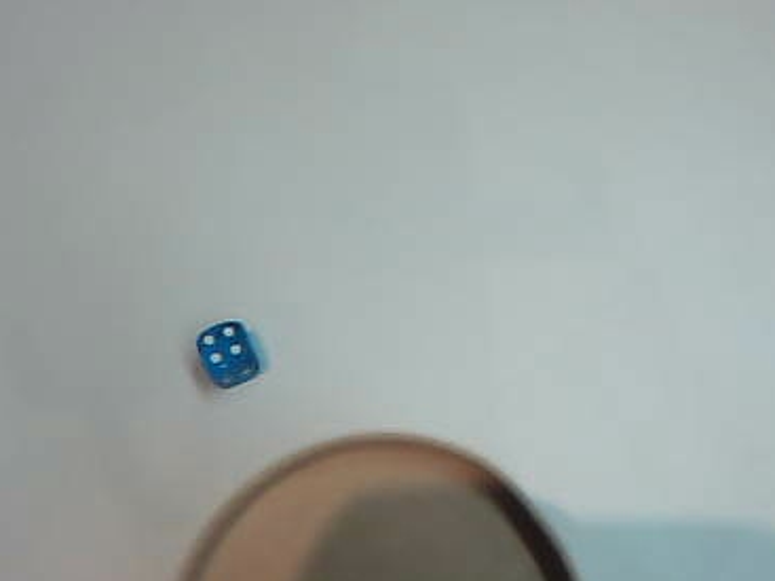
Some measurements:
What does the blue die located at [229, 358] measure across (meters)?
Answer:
Best guess: 0.012m.
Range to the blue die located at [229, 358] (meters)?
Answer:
0.221m.
